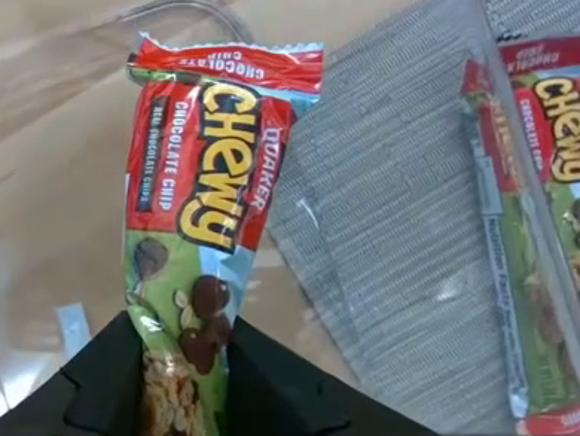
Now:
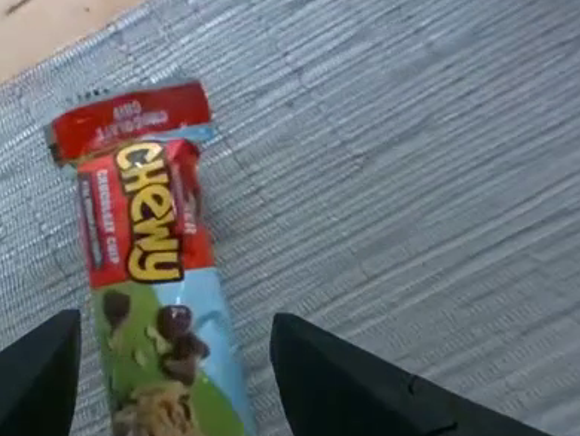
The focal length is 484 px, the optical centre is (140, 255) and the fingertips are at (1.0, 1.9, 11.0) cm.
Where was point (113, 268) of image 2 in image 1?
[540, 173]
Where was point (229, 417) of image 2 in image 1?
out of view
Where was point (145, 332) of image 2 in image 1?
[563, 217]
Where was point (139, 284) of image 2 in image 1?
[559, 184]
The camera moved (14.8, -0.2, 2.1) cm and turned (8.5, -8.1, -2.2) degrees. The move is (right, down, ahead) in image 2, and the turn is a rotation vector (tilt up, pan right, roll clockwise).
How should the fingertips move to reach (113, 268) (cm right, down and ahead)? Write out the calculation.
Same point in image 1: (540, 173)
Lens distortion: small
Without the rotation = (540, 173) rotated by (-8.5, 8.1, 2.2) degrees = (667, 258)
Shift in x = 667 - 113 = 554 px
Pixels from centre = 667 - 140 = 527 px
Depth = (focal length * move right - pixels from centre * move ahead) / shift = (484 * 14.8 - 527 * 2.1) / 554 = (7163.2 - 1106.7) / 554 = 6056.5 / 554 = 10.9 cm
Right of the camera = (x - centre x) * depth / focal length = (113 - 140) * 10.9 / 484 = -0.6 cm
Down from the camera = (y - centre y) * depth / focal length = (268 - 255) * 10.9 / 484 = 0.3 cm
Offset = (right, down, depth) - fingertips = (-0.6, 0.3, 10.9) - (1.0, 1.9, 11.0) = (-1.6, -1.6, -0.1) cm
Between the fingers? maybe
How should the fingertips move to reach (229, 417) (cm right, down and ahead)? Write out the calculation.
Same point in image 1: out of view, so can't triangulate
Depth by eye ~ 10.2 cm
Right of the camera = (x - centre x) * depth / focal length = (229 - 140) * 10.2 / 484 = 1.9 cm
Down from the camera = (y - centre y) * depth / focal length = (417 - 255) * 10.2 / 484 = 3.4 cm
Offset = (right, down, depth) - fingertips = (1.9, 3.4, 10.2) - (1.0, 1.9, 11.0) = (0.9, 1.5, -0.8) cm
Between the fingers? maybe
